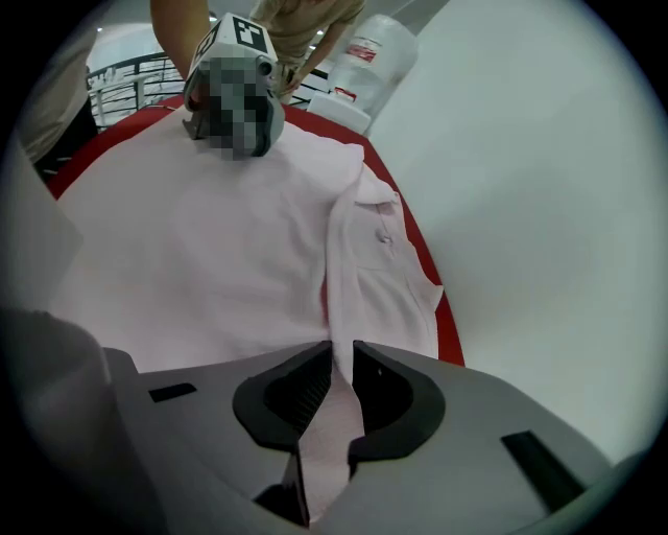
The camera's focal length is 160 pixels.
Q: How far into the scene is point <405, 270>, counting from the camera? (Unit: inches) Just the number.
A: 8.6
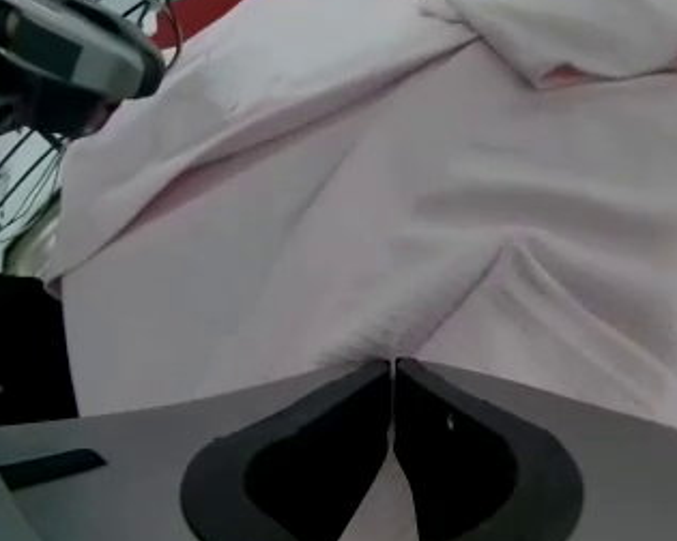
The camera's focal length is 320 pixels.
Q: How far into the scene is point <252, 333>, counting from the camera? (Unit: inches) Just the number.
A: 5.6
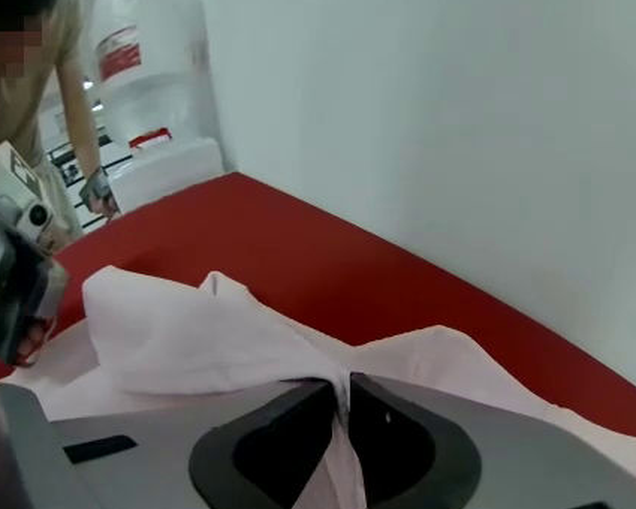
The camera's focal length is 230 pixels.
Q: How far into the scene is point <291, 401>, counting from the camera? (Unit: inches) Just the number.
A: 3.1
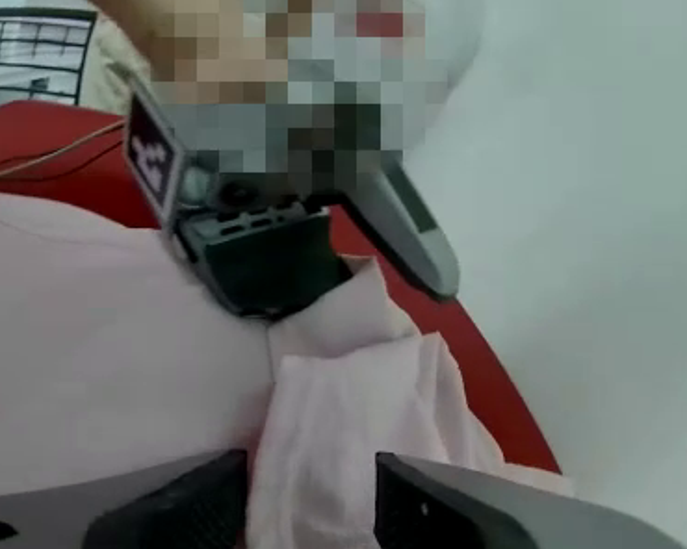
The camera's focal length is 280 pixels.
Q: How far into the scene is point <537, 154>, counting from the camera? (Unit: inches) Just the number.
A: 15.1
